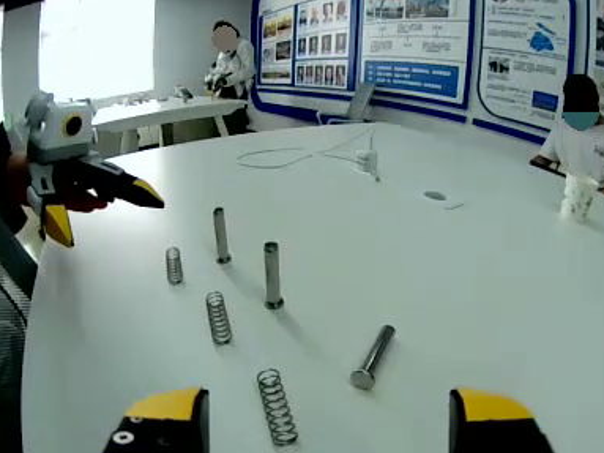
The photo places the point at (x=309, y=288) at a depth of 1.0 ft.
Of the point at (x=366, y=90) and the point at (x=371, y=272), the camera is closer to the point at (x=371, y=272).
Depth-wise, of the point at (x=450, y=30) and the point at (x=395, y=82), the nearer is the point at (x=450, y=30).
